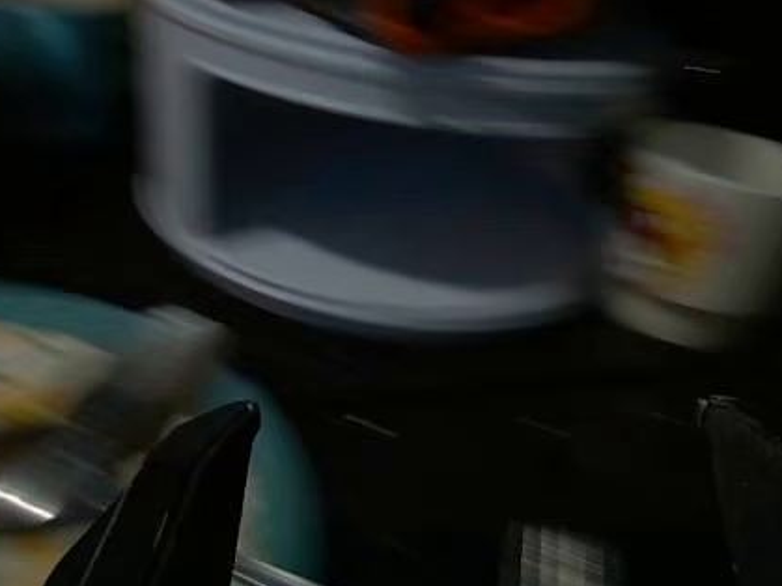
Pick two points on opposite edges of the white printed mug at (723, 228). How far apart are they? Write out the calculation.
Real span ≈ 10.6 cm
Endpoints: (692, 347), (749, 135)
Span in the image = √((749 − 692)² + (347 − 135)²) = 220 px
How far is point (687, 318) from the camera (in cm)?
34.6
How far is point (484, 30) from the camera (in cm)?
26.9
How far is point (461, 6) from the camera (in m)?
0.26
